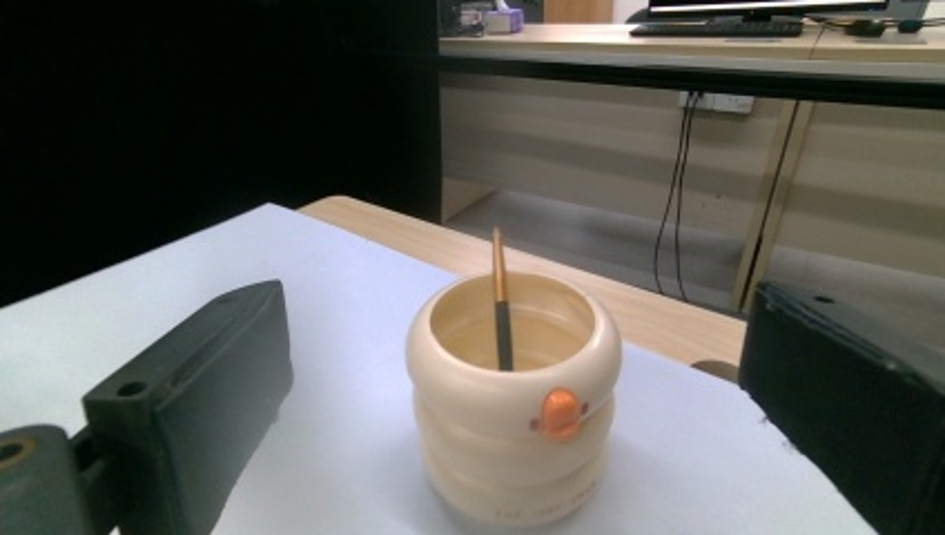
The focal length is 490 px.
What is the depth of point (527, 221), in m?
2.069
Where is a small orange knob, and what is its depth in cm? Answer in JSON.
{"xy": [560, 409], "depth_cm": 19.2}
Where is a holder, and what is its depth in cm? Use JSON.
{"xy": [513, 411], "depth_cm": 19.3}
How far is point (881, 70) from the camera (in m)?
0.804
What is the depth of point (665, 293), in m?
1.573
